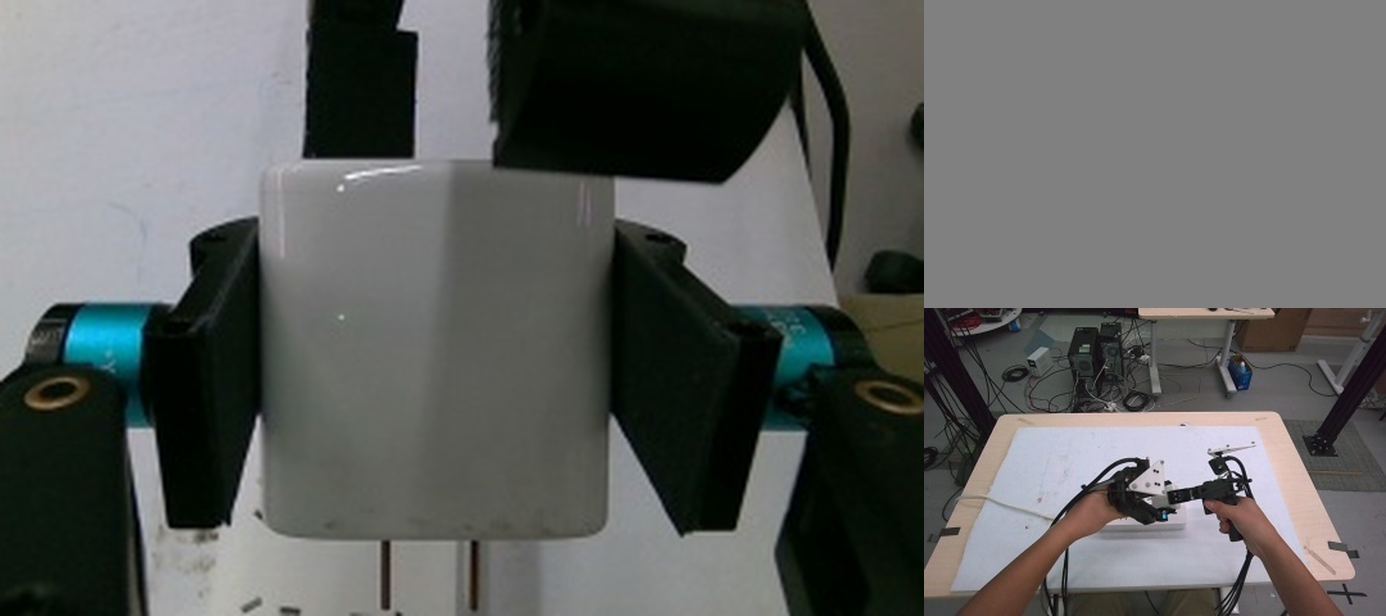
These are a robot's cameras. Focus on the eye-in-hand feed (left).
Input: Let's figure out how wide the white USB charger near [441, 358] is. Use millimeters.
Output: I'd say 46 mm.
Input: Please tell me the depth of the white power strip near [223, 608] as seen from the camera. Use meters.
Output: 0.23 m, roughly.
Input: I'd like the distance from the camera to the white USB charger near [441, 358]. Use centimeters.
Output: Estimated at 9 cm.
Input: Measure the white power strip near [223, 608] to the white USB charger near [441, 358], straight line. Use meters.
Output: It's about 0.19 m.
